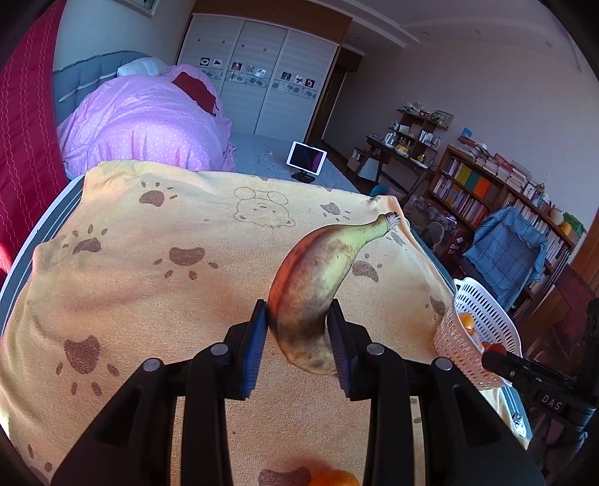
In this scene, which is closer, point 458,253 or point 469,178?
point 458,253

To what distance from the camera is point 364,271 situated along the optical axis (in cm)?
32.4

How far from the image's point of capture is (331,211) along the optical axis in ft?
1.45

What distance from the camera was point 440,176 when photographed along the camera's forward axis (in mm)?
2040

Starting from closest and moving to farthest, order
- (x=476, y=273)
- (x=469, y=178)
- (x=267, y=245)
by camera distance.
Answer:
(x=267, y=245)
(x=476, y=273)
(x=469, y=178)

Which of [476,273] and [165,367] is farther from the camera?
[476,273]

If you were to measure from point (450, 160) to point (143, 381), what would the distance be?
8.783 ft

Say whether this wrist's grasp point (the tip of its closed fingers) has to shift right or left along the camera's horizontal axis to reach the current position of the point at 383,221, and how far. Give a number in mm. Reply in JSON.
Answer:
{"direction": "right", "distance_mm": 49}

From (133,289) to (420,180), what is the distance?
8.174 ft

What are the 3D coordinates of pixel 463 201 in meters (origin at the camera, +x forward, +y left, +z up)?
(1.776, -1.606, 0.439)

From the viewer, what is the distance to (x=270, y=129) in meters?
3.34

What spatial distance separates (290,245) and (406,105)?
3.36 metres

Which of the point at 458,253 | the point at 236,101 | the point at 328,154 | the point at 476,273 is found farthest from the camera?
the point at 328,154

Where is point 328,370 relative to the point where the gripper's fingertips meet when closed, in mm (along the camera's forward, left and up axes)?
(-13, -18, -36)

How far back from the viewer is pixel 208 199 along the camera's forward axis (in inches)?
13.43

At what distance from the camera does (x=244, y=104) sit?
9.828 feet

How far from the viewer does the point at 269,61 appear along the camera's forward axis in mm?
2625

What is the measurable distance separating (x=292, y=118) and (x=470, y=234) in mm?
3041

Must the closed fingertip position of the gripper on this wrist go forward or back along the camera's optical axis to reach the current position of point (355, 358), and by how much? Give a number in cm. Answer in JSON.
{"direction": "back", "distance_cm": 5.9}

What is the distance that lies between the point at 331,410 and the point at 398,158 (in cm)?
271.4

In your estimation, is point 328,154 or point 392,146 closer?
point 392,146

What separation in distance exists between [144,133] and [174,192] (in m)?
0.62

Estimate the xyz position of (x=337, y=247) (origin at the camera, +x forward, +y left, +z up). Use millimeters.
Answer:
(104, -18, 0)

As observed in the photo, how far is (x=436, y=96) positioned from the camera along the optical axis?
2.14m

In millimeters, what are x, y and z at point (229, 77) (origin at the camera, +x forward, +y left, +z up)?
(2665, 1022, 2533)

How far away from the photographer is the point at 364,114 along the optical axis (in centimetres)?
364.3

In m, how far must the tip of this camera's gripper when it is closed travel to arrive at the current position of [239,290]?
0.12
